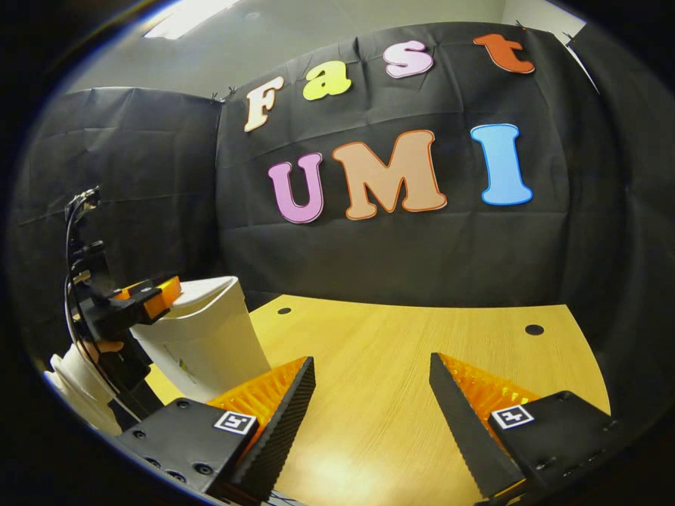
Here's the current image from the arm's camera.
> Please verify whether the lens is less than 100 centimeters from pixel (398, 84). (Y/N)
Y.
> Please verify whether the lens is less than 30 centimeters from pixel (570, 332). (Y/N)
N.
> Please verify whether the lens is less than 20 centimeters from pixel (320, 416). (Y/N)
N.
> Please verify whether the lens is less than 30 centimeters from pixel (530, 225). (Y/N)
N.
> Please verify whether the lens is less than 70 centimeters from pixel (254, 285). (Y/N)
N.
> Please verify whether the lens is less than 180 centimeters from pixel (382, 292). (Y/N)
Y.
